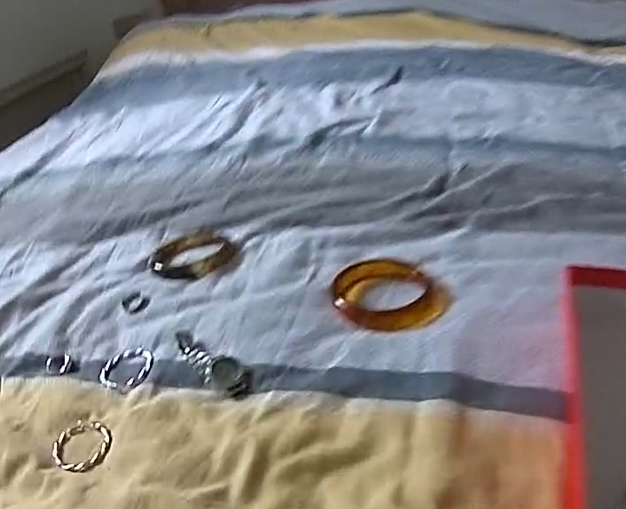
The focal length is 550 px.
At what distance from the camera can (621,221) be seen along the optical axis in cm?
44.2

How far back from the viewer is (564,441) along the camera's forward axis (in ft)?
0.85

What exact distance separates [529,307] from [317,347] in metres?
0.15

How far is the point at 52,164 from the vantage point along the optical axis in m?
0.86

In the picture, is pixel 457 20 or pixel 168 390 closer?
pixel 168 390

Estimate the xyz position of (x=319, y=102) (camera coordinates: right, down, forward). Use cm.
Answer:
(1.4, -25.3, 87.8)

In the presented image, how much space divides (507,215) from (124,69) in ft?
4.25

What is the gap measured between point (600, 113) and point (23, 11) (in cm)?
196.3

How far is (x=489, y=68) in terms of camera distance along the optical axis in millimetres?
998

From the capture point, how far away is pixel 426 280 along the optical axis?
1.300 ft

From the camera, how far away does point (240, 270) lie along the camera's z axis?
0.44 meters

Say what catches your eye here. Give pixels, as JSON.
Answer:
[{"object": "red box", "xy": [571, 421]}]

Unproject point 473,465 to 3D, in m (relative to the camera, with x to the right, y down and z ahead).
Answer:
(0.083, 0.102, 0.252)

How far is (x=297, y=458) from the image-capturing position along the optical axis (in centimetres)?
26.9

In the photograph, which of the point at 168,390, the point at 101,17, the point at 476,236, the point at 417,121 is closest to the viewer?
the point at 168,390

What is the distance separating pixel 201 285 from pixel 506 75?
2.524ft

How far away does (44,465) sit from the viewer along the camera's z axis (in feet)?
0.93

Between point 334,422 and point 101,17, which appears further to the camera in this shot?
point 101,17
